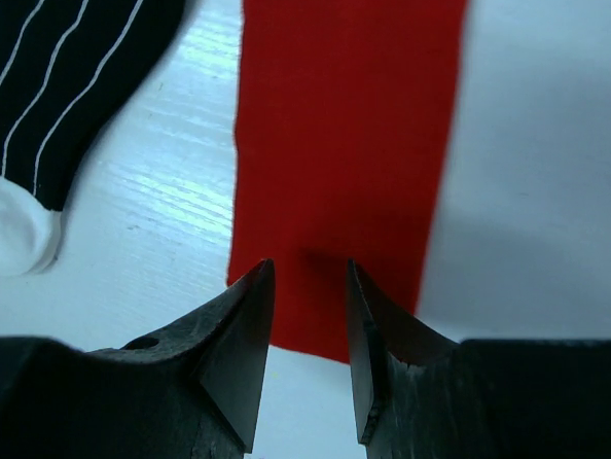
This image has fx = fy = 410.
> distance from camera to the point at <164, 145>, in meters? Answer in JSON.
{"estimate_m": 0.172}
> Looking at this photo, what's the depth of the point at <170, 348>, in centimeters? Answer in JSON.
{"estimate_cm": 7.3}
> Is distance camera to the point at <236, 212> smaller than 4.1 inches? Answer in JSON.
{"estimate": false}
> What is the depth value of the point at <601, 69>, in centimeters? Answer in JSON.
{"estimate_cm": 12.8}
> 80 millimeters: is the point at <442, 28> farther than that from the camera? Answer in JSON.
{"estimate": true}
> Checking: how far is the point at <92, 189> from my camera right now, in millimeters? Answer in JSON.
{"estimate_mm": 186}
